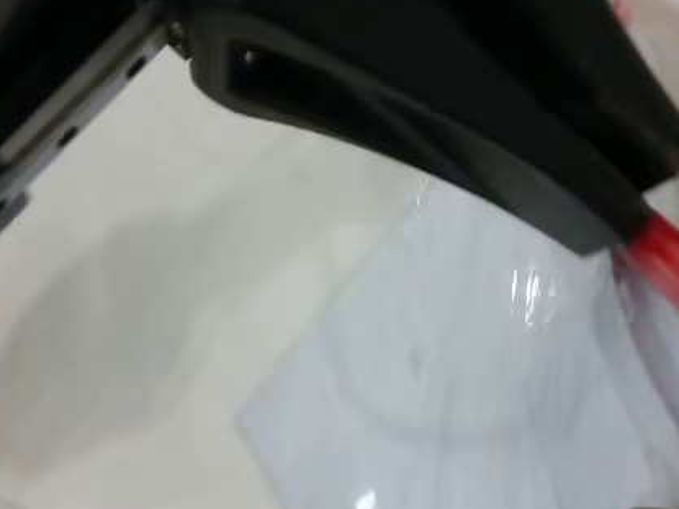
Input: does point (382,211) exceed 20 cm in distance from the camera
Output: yes
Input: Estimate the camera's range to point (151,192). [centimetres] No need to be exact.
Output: approximately 52 cm
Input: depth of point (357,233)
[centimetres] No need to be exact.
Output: approximately 41 cm
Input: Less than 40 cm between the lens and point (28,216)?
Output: no
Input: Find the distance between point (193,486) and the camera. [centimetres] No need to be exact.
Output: approximately 43 cm
